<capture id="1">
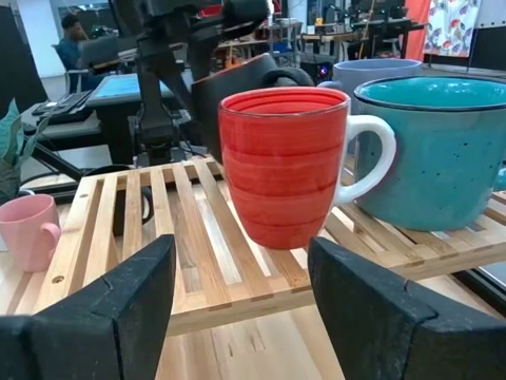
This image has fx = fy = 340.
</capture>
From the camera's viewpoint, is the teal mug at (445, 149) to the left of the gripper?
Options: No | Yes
No
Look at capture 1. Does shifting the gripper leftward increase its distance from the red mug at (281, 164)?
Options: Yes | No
Yes
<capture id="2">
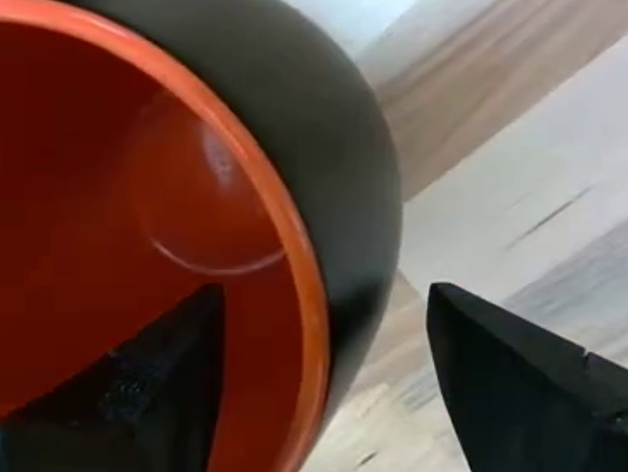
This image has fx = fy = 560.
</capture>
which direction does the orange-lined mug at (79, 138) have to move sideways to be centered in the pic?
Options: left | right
right
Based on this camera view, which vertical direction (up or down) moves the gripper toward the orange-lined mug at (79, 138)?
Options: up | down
up
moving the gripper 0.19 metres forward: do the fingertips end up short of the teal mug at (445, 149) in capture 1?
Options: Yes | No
No
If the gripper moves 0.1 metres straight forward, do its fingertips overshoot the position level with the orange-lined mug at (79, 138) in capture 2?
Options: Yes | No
Yes
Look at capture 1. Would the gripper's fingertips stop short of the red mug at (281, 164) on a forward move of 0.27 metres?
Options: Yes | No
No
